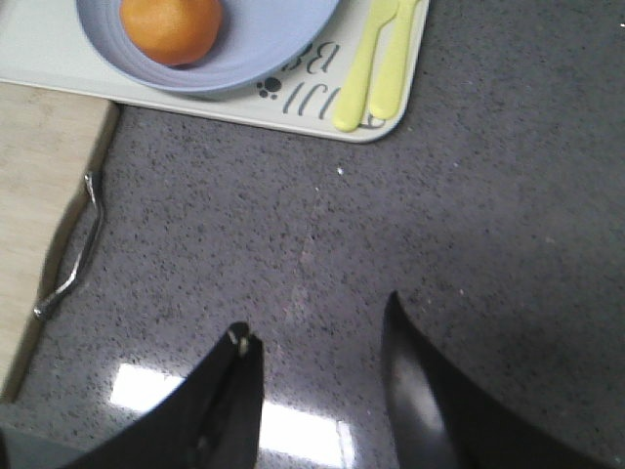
**Could you estimate how far the plate at (264, 33) is from the fingertips of the gripper?**
about 340 millimetres

**How far is the orange at (174, 31) from where the fingertips are?**
about 301 millimetres

